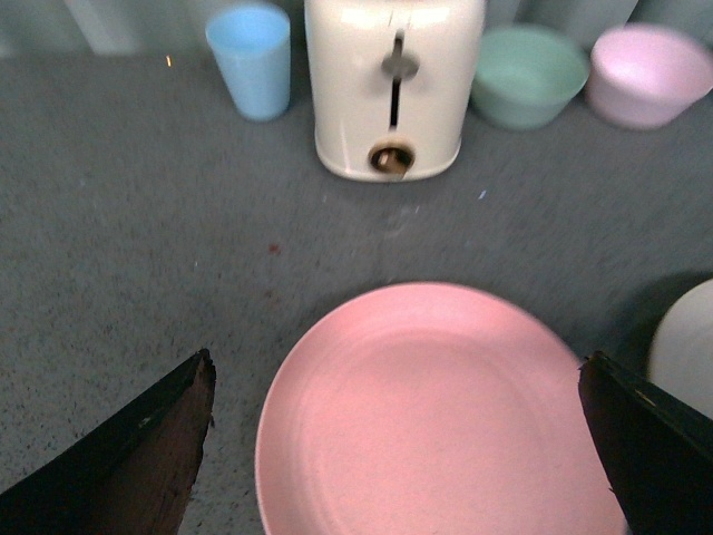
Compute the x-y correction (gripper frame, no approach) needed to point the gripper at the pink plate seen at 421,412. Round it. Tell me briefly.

The gripper should go 1 inch right and 7 inches down.

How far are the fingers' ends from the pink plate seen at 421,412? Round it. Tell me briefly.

Around 9 inches to the pink plate seen at 421,412.

